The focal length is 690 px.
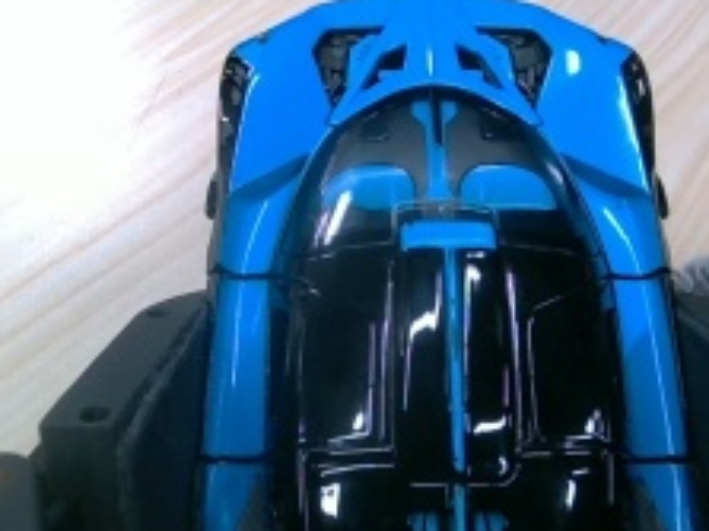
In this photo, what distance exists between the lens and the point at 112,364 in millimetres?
75

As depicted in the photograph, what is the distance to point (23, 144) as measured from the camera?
10.46 inches

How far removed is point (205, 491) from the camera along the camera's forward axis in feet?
0.260

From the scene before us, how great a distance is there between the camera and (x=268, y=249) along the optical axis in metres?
0.085

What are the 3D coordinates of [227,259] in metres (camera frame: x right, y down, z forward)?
(-0.016, -0.001, 0.086)

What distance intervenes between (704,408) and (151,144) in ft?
0.766

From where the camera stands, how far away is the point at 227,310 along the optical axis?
0.279 ft

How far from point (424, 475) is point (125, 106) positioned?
0.804 feet

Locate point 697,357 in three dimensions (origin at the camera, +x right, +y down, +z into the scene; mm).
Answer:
(40, 11, 80)

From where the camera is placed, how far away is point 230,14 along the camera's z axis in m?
0.317

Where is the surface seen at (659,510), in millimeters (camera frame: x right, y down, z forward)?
(34, 28, 76)

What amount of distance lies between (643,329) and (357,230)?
36 millimetres

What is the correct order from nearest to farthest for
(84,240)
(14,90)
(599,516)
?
(599,516) → (84,240) → (14,90)

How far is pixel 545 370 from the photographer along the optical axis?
0.252 ft

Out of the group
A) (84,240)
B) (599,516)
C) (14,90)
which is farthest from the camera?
(14,90)

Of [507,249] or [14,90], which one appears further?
[14,90]

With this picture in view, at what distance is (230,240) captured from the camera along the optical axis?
86 millimetres

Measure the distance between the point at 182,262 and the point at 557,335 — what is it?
0.597 ft

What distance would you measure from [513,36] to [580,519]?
0.221ft

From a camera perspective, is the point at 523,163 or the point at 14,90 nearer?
the point at 523,163

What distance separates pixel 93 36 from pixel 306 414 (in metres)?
0.274

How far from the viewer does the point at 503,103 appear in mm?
92
